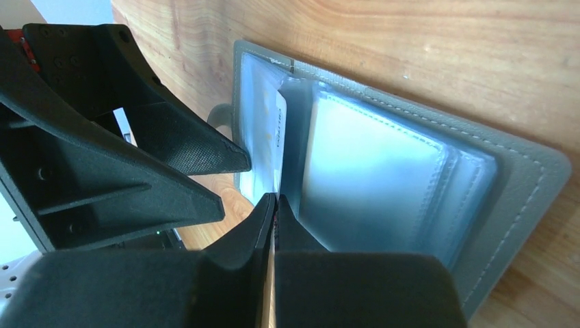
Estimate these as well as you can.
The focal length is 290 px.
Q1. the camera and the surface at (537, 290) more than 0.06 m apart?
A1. Yes.

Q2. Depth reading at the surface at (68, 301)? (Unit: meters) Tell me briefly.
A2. Around 0.030 m.

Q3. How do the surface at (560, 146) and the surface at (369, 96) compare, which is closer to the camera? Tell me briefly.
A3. The surface at (560, 146) sits closer.

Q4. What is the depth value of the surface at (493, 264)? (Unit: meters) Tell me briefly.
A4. Estimated at 0.084 m.

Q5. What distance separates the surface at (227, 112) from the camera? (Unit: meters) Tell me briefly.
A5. I'd estimate 0.209 m.

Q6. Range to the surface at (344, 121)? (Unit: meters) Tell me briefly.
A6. Somewhere near 0.108 m.

